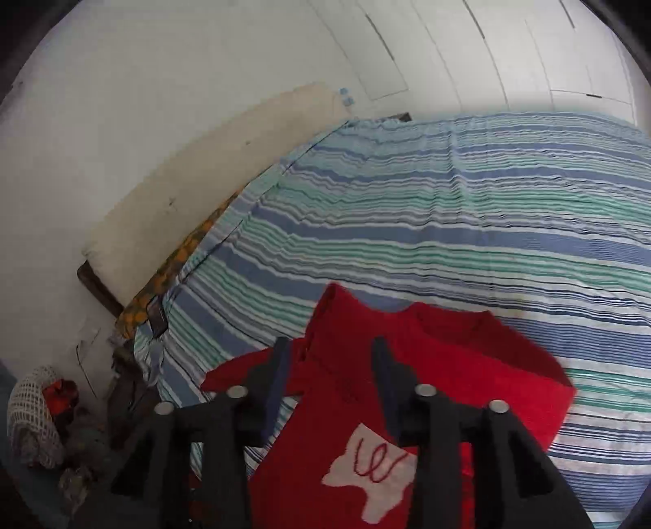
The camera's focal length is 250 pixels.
Is the white wall near [163, 122] farther from the camera than the sweater near [366, 407], or is it the other way around?
1. the sweater 2. the white wall
Answer:
2
Range to pixel [285, 414]?
1. 337mm 2. 514mm 3. 1194mm 4. 783mm
Answer:
1
Can you estimate how far pixel [127, 208] is from the sweater near [366, 407]?
1. 957mm 2. 633mm
Answer:
1
Tell me the distance from the camera to pixel [407, 224].
1. 883mm 2. 517mm
Answer:
2
Range to pixel [230, 217]?
1. 1303mm 2. 766mm
Answer:
2
